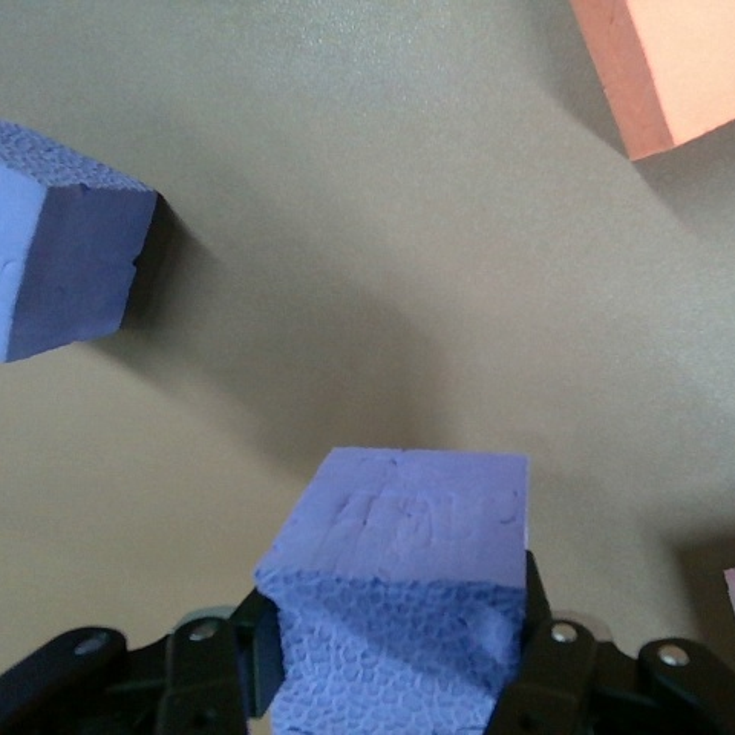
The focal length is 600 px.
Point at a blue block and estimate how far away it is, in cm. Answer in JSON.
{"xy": [49, 225], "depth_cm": 17.5}
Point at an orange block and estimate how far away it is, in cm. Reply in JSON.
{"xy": [682, 65], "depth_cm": 14.1}
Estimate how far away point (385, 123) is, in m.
0.21
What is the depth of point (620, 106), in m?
0.18
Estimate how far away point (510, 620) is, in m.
0.12
